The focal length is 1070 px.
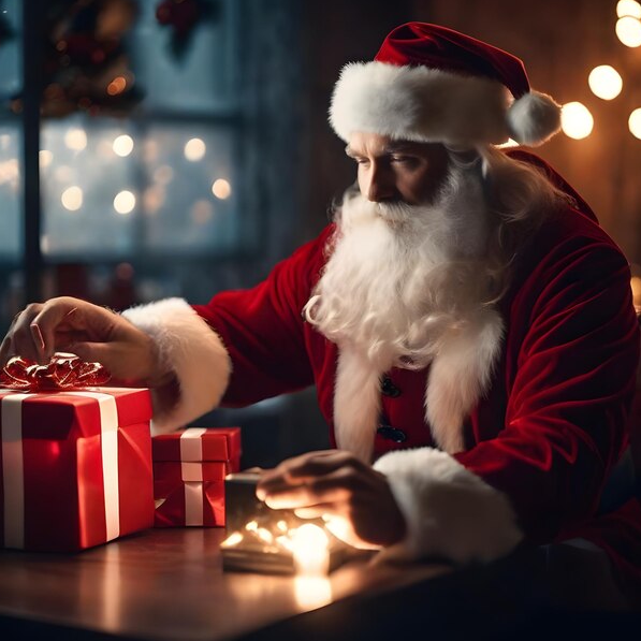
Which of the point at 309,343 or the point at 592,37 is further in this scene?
the point at 592,37

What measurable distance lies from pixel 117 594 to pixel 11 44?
105 inches

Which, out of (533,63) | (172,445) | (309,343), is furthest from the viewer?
(533,63)

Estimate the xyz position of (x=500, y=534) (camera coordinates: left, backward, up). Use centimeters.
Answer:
(-21, -125, -25)

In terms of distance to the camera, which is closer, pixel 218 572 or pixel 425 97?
pixel 218 572

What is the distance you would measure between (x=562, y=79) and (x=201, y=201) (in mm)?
1582

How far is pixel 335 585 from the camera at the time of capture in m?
1.19

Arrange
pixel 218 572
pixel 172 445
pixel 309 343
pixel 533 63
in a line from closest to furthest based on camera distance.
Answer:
1. pixel 218 572
2. pixel 172 445
3. pixel 309 343
4. pixel 533 63

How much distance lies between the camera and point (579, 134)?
9.66 ft

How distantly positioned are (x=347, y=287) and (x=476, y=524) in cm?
59

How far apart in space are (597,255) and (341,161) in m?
2.88

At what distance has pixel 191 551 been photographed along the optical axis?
1391 mm

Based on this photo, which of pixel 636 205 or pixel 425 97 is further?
pixel 636 205

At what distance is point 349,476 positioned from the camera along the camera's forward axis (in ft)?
3.93

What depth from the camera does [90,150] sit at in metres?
4.31

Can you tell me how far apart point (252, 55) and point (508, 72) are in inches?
119

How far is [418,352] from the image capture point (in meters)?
1.60

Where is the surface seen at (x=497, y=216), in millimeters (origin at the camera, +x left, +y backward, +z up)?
(-269, -1625, 158)

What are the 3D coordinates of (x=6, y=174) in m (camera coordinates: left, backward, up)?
(1.09, -3.71, 0.51)

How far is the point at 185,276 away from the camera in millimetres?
4584

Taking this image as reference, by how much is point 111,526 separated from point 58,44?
2.43 meters

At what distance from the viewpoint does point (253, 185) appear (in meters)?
4.61

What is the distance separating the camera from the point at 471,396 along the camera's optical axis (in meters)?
1.52
